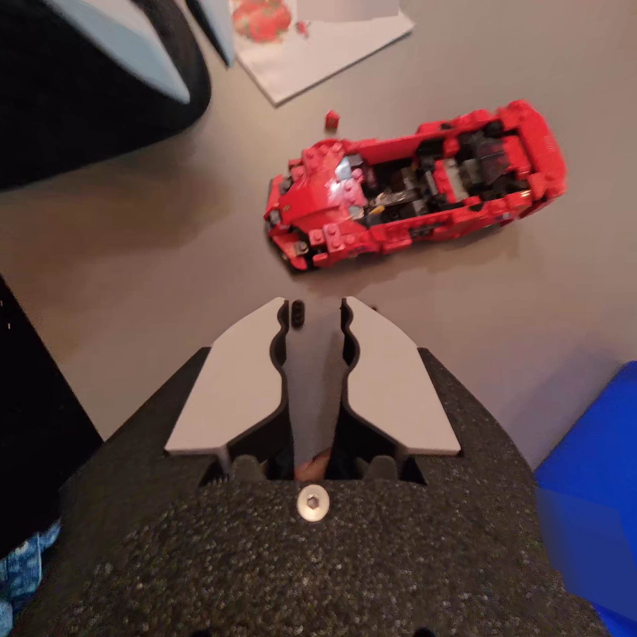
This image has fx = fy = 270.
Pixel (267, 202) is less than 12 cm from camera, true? No.
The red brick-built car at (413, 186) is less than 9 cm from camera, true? No.
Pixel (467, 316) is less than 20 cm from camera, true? Yes.
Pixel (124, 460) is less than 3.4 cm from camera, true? No.
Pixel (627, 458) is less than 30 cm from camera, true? Yes.
